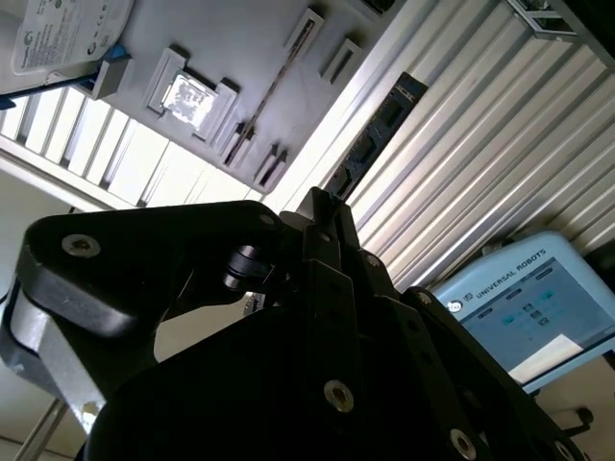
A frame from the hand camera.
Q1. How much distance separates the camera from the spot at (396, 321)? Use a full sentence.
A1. Relative to the camera, the spot at (396, 321) sits at a depth of 91 millimeters.

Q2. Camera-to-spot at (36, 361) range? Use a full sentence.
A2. The distance between the camera and the spot at (36, 361) comes out to 76 millimeters.

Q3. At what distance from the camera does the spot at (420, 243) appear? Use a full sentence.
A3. From the viewpoint of this photo, the spot at (420, 243) is 406 millimeters away.

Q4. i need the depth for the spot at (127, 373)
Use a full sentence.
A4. In this image, the depth of the spot at (127, 373) is roughly 67 millimeters.

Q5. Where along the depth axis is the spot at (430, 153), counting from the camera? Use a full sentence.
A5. The image puts the spot at (430, 153) at a depth of 355 millimeters.

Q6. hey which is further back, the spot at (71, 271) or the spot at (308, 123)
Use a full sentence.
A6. In terms of distance to the camera, between the spot at (71, 271) and the spot at (308, 123) the larger belongs to the spot at (308, 123).

